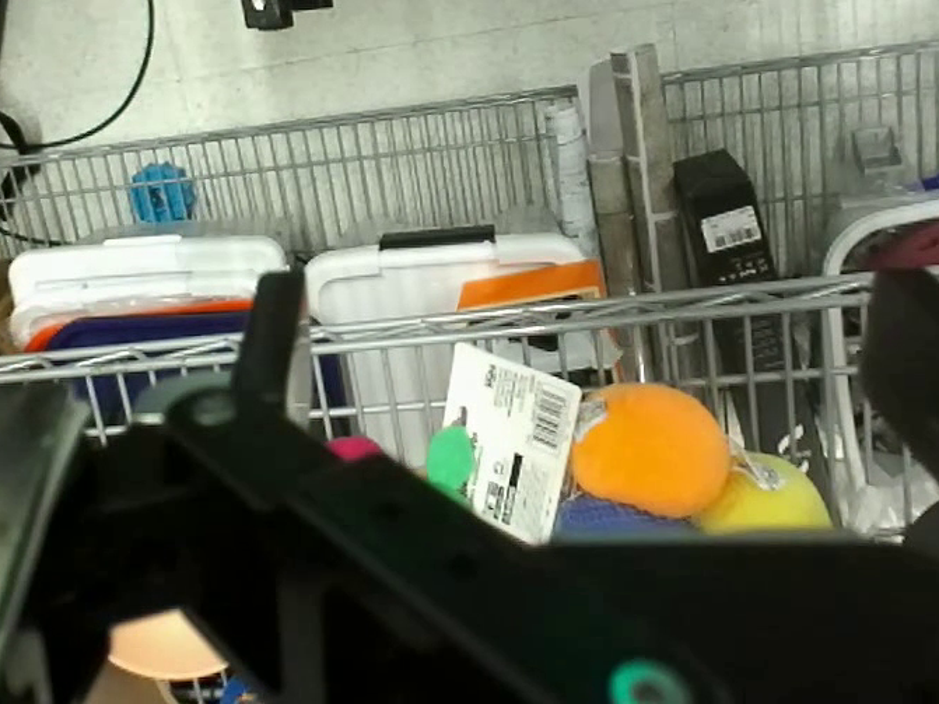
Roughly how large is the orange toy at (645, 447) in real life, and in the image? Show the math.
Physical size ≈ 7.7 cm
Edge pixels: (581, 434), (729, 464)
Size in the image = √((729 − 581)² + (464 − 434)²) = 151 px
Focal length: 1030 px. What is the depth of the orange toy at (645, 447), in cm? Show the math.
Depth = focal length × physical size / size in the image = 1030 × 7.7 / 151 = 52.5 cm
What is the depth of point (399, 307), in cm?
103.2
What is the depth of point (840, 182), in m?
1.14
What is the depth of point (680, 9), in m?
1.23
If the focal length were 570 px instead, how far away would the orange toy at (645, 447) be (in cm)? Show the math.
Depth = focal length × physical size / size in the image = 570 × 7.7 / 151 = 29.1 cm
